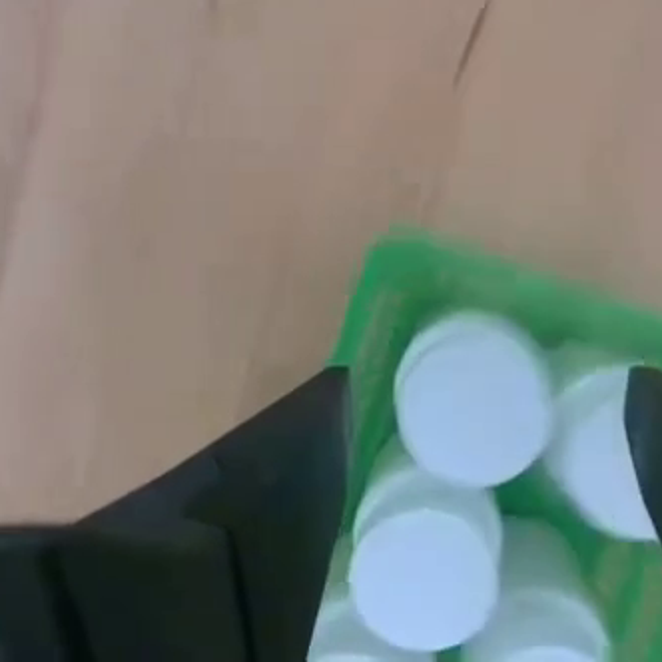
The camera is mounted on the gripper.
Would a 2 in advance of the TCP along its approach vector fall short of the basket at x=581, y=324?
yep

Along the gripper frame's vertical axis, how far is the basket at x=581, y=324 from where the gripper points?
down 2.9 cm

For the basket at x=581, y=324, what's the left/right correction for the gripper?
right 4.4 cm

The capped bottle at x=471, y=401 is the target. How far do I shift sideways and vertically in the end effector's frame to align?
right 0.2 cm, down 2.2 cm

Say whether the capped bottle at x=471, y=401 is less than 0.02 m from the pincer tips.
nope

